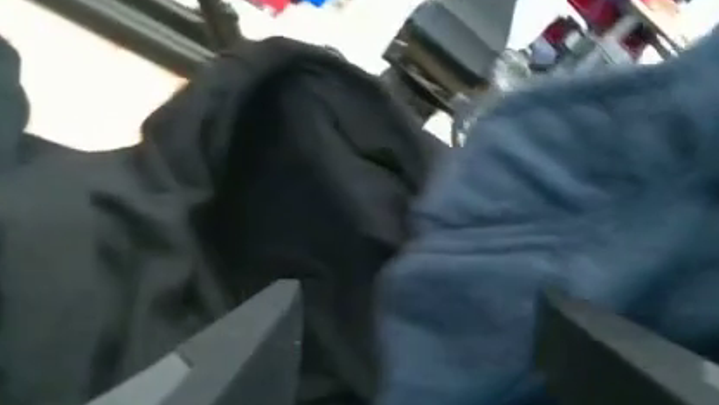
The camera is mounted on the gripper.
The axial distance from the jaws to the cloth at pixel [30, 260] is 8.0 centimetres.
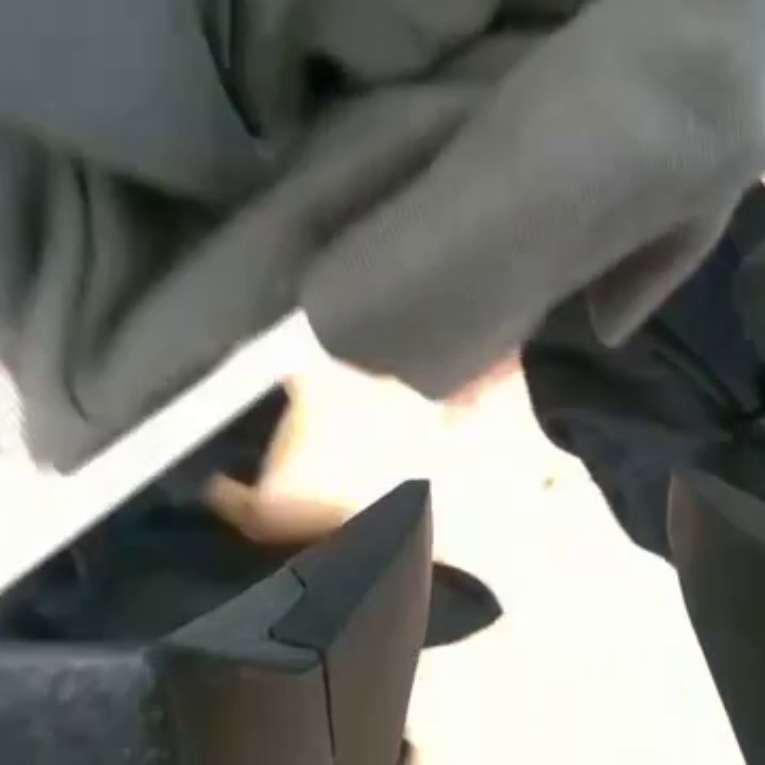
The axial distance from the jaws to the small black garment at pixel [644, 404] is 17.5 centimetres.
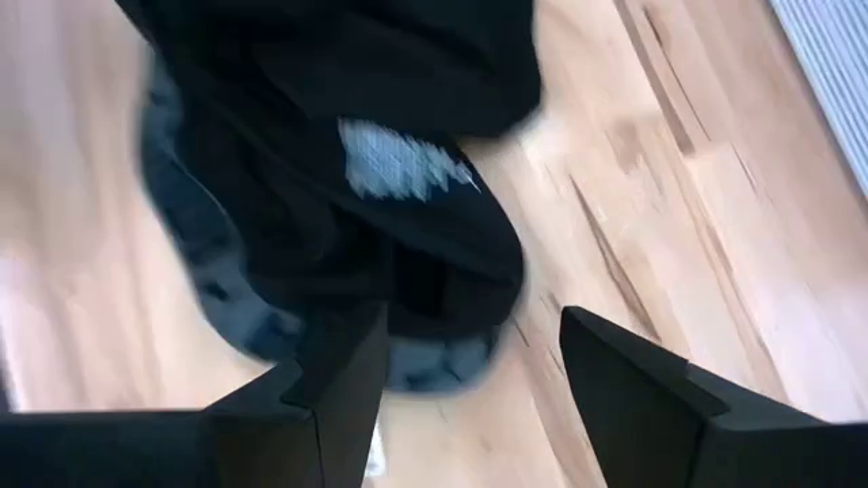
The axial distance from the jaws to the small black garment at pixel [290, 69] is 13.3 centimetres.
